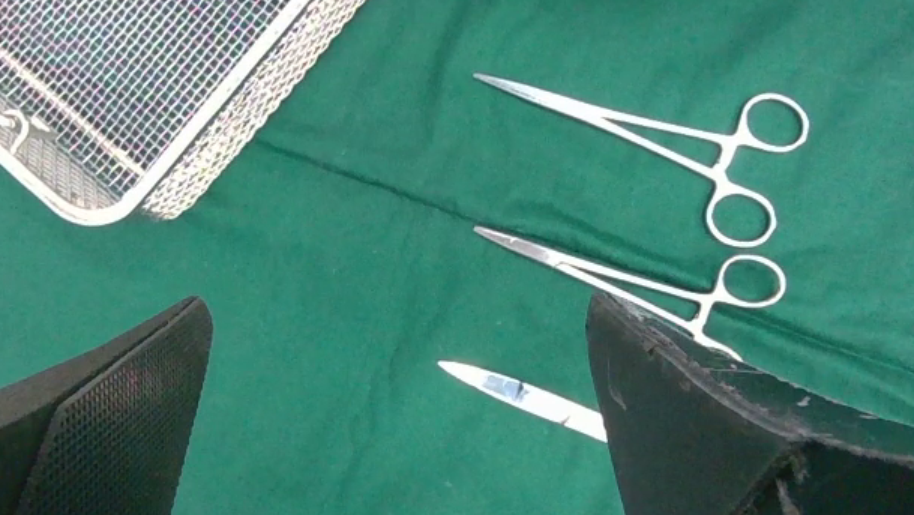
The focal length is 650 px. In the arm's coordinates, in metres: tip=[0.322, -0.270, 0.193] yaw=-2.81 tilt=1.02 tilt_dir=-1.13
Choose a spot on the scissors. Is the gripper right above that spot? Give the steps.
Scissors: at (601, 117)
Going straight down, the gripper lands at: (456, 315)
Offset right in the image ≈ 0.072 m
Offset up in the image ≈ 0.096 m
Image right, in the arm's axes = (cos(yaw), sin(yaw)) = (cos(-2.81), sin(-2.81)) = (-0.946, -0.326)
Image up, in the arm's axes = (-sin(yaw), cos(yaw)) = (0.326, -0.946)
Move = offset right · image right + offset up · image up = 0.072 · (-0.946, -0.326) + 0.096 · (0.326, -0.946) = (-0.037, -0.114) m
Goal = tip + move = (0.322, -0.270) + (-0.037, -0.114) = (0.285, -0.384) m
Distance to move = √((-0.037)² + (-0.114)²) = 0.120 m
Lined up (within 0.02 m)? 0.120 ≥ 0.02, so no
